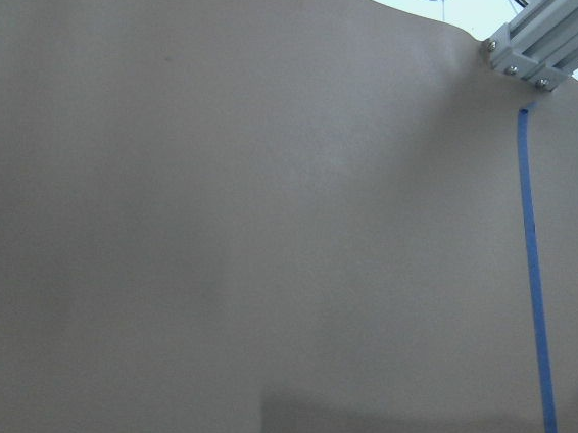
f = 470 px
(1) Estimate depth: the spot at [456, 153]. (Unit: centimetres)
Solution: 35.5
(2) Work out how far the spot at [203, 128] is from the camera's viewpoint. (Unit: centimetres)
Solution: 28.8
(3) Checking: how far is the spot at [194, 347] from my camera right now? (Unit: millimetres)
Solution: 244
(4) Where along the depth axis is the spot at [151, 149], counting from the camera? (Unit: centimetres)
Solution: 27.2
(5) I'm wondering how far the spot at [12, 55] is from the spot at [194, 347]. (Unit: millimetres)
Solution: 190
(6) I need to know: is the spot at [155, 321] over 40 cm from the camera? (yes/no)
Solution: No
